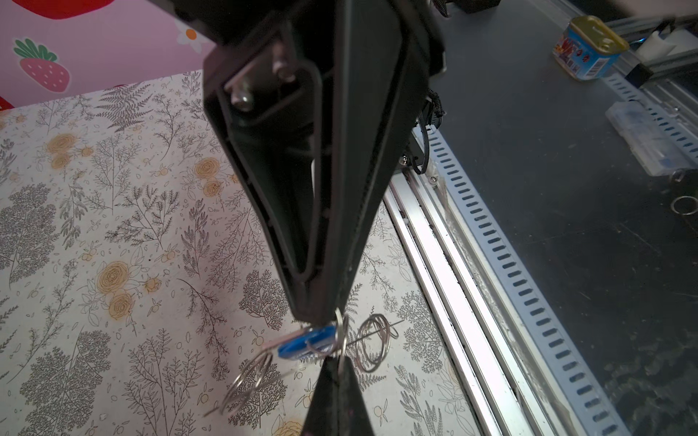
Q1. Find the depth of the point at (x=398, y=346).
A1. Approx. 27.5 cm.

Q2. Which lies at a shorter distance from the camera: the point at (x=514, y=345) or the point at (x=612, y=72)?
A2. The point at (x=514, y=345).

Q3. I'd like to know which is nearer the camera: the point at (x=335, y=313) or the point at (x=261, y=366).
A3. The point at (x=335, y=313).

